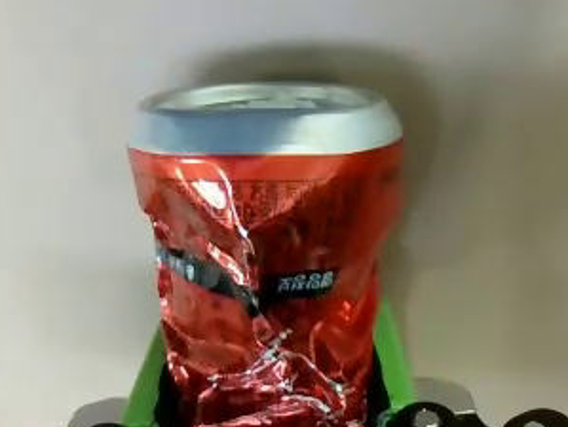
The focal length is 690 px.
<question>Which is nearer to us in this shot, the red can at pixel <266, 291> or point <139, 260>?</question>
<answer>the red can at pixel <266, 291></answer>
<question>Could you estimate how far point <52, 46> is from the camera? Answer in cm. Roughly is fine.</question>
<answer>roughly 15 centimetres</answer>
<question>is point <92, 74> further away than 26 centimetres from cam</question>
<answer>no</answer>
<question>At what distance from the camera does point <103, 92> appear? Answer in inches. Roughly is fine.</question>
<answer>roughly 6 inches</answer>
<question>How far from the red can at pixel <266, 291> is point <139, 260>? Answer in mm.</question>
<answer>roughly 64 millimetres</answer>
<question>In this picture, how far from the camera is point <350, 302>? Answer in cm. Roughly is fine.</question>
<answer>roughly 12 centimetres</answer>
